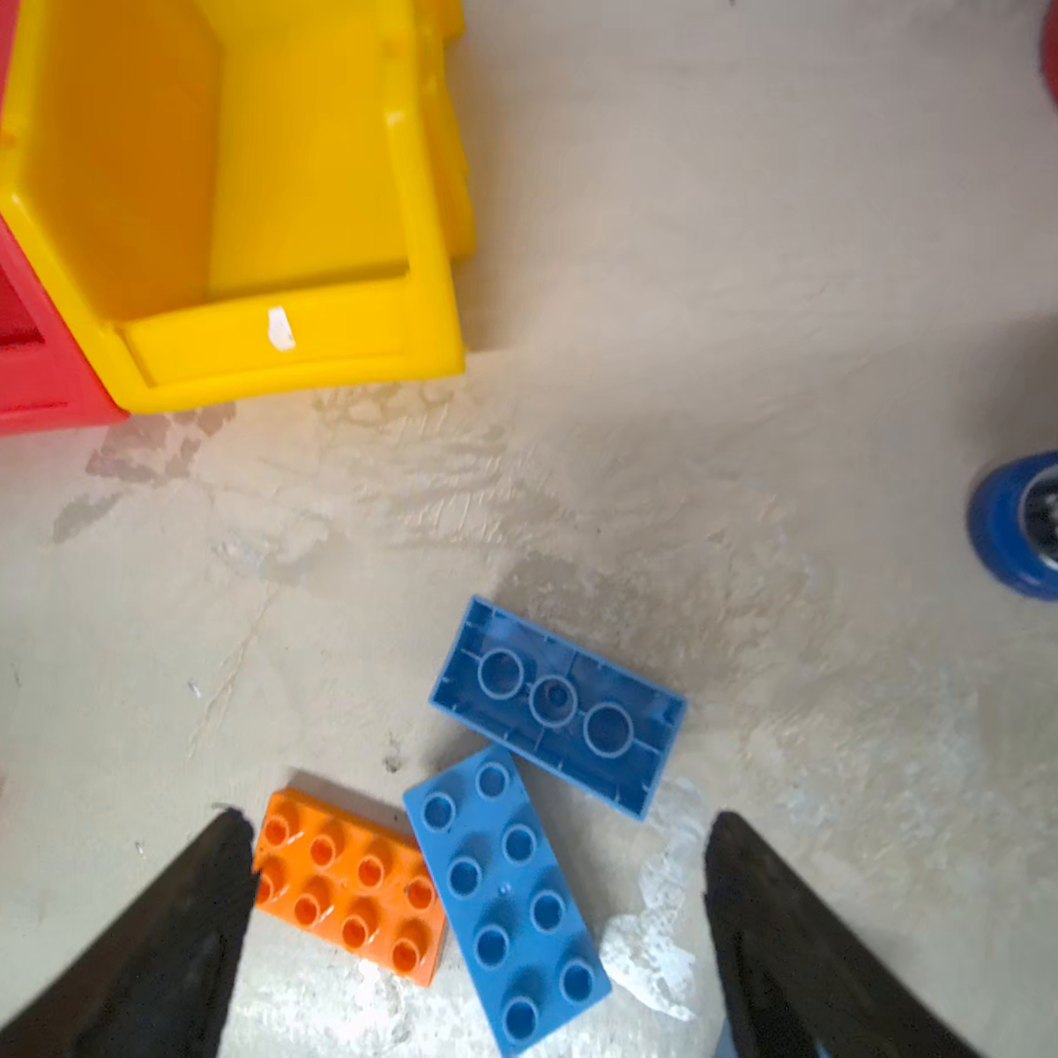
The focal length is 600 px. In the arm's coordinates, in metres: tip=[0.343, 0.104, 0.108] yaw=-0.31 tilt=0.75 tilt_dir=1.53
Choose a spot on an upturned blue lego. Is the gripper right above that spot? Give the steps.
Upturned blue lego: at (557, 706)
Spot straight below the gripper: (544, 775)
Error right in the picture ≈ 0.006 m
Error up in the picture ≈ 0.020 m
Picture right, in the arm's axes = (cos(yaw), sin(yaw)) = (cos(-0.31), sin(-0.31)) = (0.952, -0.305)
Picture up, in the arm's axes = (-sin(yaw), cos(yaw)) = (0.305, 0.952)
Move = error right × picture right + error up × picture up = 0.006 × (0.952, -0.305) + 0.020 × (0.305, 0.952) = (0.012, 0.017) m
New position = tip + move = (0.343, 0.104) + (0.012, 0.017) = (0.355, 0.121) m
Distance to move = √(0.012² + 0.017²) = 0.021 m
Lined up (within 0.02 m)? 0.021 ≥ 0.02, so no
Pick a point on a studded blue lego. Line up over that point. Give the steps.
Studded blue lego: at (507, 902)
Spot straight below the gripper: (544, 775)
Error right in the picture ≈ -0.008 m
Error up in the picture ≈ -0.027 m
Picture right, in the arm's axes = (cos(yaw), sin(yaw)) = (cos(-0.31), sin(-0.31)) = (0.952, -0.305)
Picture up, in the arm's axes = (-sin(yaw), cos(yaw)) = (0.305, 0.952)
Move = error right × picture right + error up × picture up = -0.008 × (0.952, -0.305) + (-0.027) × (0.305, 0.952) = (-0.016, -0.023) m
New position = tip + move = (0.343, 0.104) + (-0.016, -0.023) = (0.327, 0.081) m
Distance to move = √((-0.016)² + (-0.023)²) = 0.028 m
Lined up already (within 0.02 m)? 0.028 ≥ 0.02, so no
